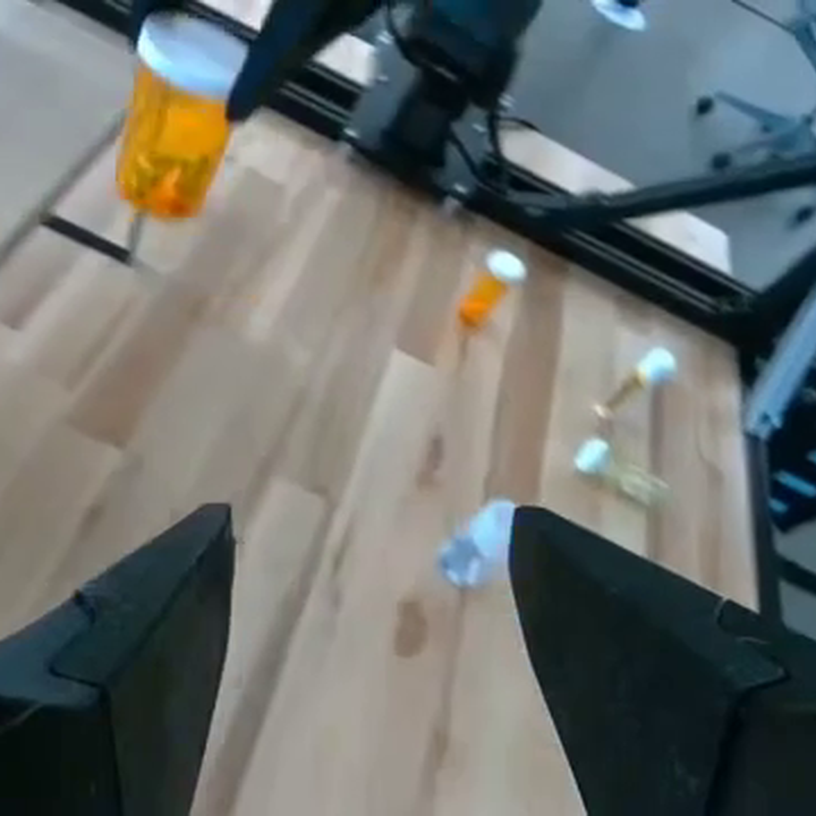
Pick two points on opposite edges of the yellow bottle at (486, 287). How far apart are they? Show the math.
True span ≈ 6.4 cm
Endpoints: (460, 317), (514, 256)
Span in pixels = √((514 − 460)² + (317 − 256)²) = 81 px
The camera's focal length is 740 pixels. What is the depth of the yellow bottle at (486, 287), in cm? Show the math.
Depth = focal length × true span ÷ span in pixels = 740 × 6.4 ÷ 81 = 58.5 cm
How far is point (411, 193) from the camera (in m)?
0.660
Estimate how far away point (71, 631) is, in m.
0.067
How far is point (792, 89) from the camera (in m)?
2.978
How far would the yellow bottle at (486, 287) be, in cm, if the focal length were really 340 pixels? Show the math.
Depth = focal length × true span ÷ span in pixels = 340 × 6.4 ÷ 81 = 26.9 cm
